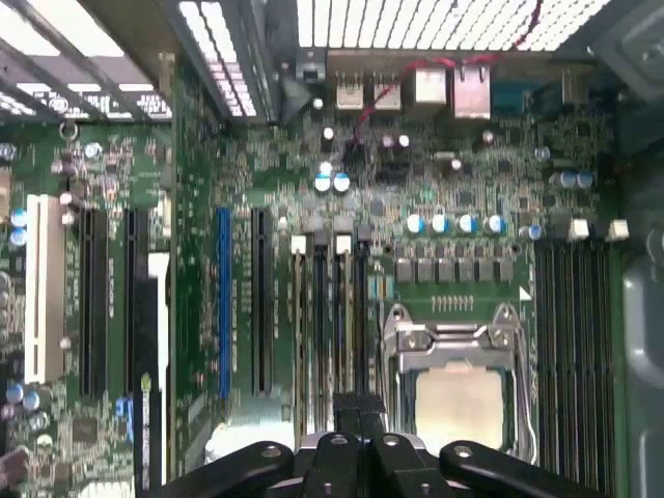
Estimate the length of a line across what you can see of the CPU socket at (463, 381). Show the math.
Real size ≈ 7.6 cm
Edge pixels: (381, 381), (529, 381)
Apparent size = 529 − 381 = 148 px
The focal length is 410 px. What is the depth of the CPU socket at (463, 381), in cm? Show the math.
Depth = focal length × real size / apparent size = 410 × 7.6 / 148 = 21.1 cm
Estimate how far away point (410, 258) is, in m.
0.21
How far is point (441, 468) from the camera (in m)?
0.10
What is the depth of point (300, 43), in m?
0.17
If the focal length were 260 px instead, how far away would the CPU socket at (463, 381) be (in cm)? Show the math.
Depth = focal length × real size / apparent size = 260 × 7.6 / 148 = 13.4 cm
